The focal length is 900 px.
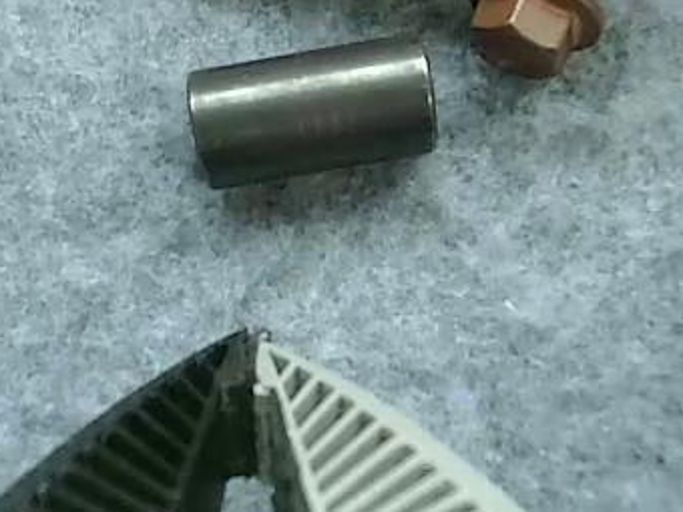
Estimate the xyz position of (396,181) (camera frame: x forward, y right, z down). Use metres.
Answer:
(0.140, 0.009, -0.012)

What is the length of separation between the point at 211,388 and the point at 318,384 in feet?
0.045

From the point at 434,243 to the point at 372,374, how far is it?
2.2 cm

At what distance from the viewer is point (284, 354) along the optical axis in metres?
0.124

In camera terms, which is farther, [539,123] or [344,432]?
[539,123]

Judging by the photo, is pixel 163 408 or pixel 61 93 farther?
pixel 61 93

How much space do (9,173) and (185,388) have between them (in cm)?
5.1

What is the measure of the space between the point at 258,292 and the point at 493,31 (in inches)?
2.05

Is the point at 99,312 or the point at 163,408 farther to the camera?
the point at 99,312

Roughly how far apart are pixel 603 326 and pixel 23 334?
0.088 metres

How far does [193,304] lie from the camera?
0.139m

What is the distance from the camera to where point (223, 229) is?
0.460ft

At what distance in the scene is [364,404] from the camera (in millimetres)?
112

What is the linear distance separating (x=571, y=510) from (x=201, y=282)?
65mm

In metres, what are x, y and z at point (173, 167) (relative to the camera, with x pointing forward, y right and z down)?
(0.141, -0.026, -0.014)

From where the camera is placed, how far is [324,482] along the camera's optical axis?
99mm

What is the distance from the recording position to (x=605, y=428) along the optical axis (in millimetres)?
137

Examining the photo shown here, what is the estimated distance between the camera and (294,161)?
0.129 meters

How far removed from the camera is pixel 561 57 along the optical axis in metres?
0.131

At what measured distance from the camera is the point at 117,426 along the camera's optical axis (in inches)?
4.18

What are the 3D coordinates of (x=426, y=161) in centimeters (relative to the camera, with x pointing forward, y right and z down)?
(14.1, 1.3, -1.5)
